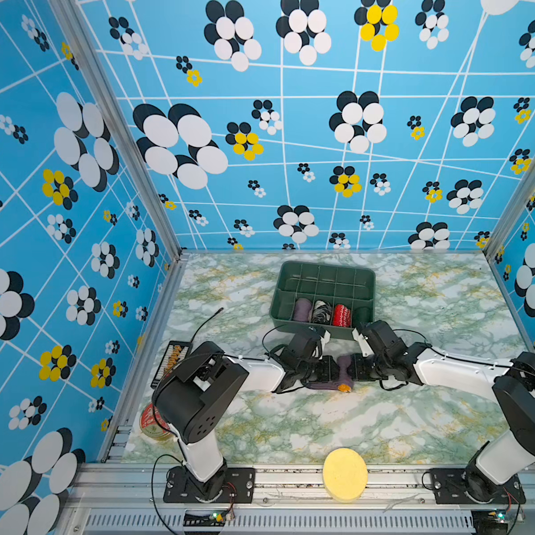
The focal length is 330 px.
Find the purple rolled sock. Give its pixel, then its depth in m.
(303, 306), 0.998 m
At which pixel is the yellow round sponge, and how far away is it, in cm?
(345, 473), 73.7 cm
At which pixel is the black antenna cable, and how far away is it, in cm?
(220, 310), 106.4 cm
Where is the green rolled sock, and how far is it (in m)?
(361, 314), 0.987 m
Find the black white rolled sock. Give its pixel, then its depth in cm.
(322, 312), 97.8 cm
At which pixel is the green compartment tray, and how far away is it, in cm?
(339, 298), 100.8 cm
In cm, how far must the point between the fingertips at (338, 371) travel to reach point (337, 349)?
7.5
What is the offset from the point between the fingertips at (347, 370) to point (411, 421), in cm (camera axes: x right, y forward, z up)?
15.6, -5.9, -11.5
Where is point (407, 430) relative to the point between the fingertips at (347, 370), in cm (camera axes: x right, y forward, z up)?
14.3, -6.9, -13.1
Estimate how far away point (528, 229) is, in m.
1.049
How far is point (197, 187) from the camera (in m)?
1.060
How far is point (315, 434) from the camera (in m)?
0.830
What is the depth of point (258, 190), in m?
1.072
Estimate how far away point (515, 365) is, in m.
0.501
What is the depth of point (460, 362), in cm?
57.0
